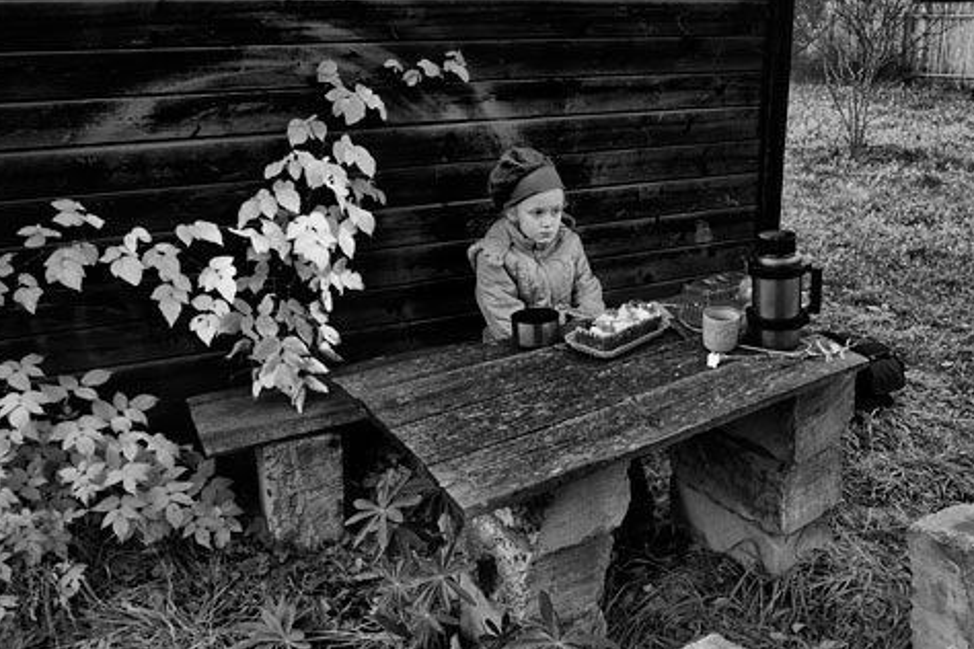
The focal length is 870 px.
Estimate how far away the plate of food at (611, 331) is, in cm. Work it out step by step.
Opposite edges: (571, 351), (669, 312)
Physical size ≈ 38.4 cm
Size in the image = √((669 − 571)² + (351 − 312)²) = 105 px
Depth = focal length × physical size / size in the image = 870 × 38.4 / 105 = 318.2 cm
